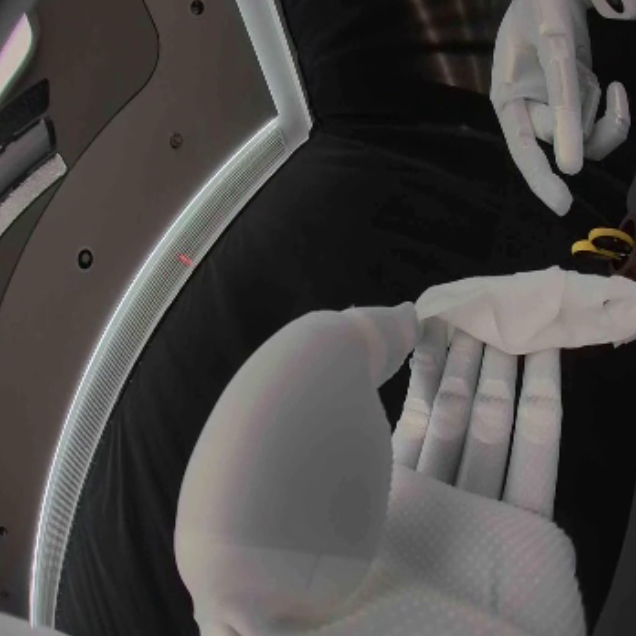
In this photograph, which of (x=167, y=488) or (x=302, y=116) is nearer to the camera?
(x=167, y=488)

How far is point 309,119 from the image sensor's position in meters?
1.475

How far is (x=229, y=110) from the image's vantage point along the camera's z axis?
1200 mm

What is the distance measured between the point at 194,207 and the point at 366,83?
3.509 ft

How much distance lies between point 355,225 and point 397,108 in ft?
2.196

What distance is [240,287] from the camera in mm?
1119

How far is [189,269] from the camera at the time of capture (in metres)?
1.333

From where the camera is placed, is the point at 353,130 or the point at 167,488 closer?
the point at 167,488

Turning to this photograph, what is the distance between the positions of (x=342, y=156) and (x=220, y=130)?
0.689 meters

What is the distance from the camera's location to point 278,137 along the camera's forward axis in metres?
1.418

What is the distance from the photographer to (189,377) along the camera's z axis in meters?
1.016

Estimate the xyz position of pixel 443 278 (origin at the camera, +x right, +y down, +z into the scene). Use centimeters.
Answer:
(39.9, -10.9, 73.2)

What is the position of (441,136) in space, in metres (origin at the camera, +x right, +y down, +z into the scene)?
(0.575, -0.743, 1.018)

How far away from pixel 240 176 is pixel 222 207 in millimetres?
178

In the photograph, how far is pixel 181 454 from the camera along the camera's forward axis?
2.822 feet

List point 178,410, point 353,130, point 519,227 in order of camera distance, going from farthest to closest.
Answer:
point 353,130, point 178,410, point 519,227

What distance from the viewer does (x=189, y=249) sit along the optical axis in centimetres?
130.2

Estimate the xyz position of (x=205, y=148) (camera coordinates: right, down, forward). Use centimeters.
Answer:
(-62.8, -73.9, 120.2)

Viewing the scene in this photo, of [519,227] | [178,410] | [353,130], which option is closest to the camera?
[519,227]

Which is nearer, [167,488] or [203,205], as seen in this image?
[167,488]

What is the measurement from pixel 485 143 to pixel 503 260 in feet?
1.897

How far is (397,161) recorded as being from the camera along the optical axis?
3.534ft

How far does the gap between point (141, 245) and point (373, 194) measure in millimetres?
1171
